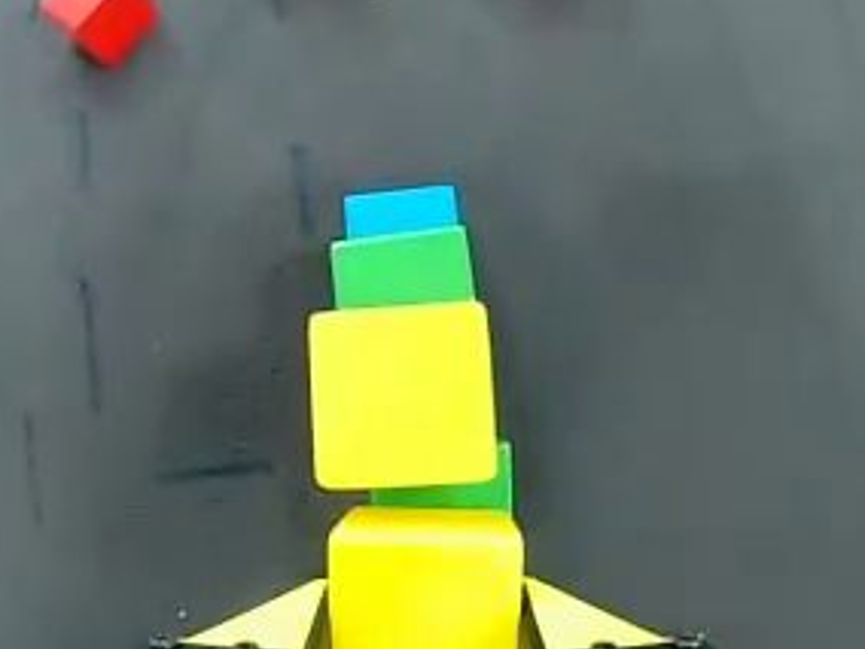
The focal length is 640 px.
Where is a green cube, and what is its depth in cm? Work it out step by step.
Position in the image: (409, 269)
Endpoints: (332, 279), (471, 262)
Apparent size = sqrt((471 - 332)^2 + (279 - 262)^2) = 140 px
Real size: about 3.1 cm
Depth = focal length * real size / apparent size = 640 * 3.1 / 140 = 14.2 cm
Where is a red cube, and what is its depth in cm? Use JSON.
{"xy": [98, 4], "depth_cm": 18.8}
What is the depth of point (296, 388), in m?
0.20
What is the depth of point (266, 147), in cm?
20.8
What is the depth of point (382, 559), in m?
0.10
